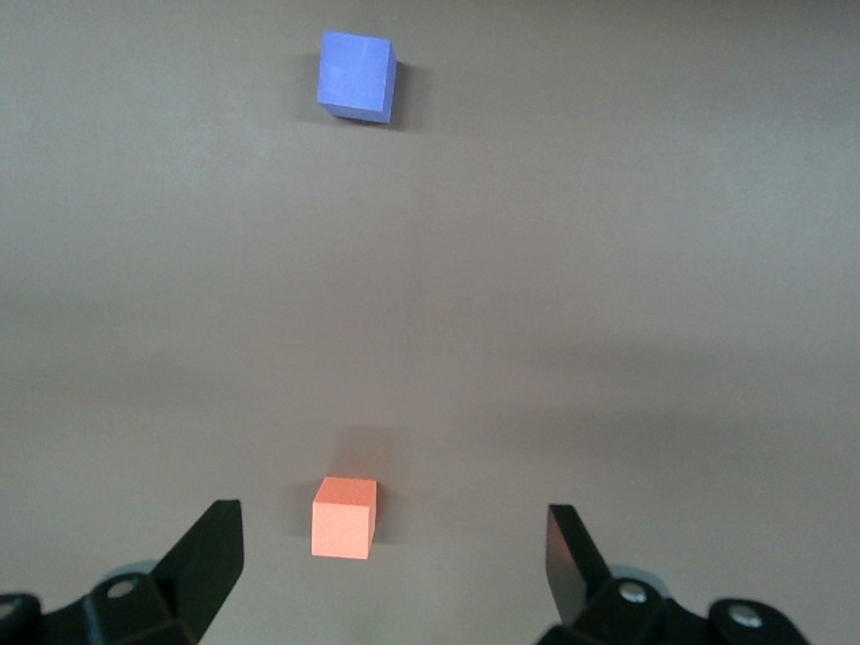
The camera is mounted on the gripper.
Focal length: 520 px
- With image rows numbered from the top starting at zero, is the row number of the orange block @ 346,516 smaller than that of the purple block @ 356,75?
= no
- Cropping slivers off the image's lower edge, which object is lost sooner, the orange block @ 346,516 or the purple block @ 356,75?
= the orange block
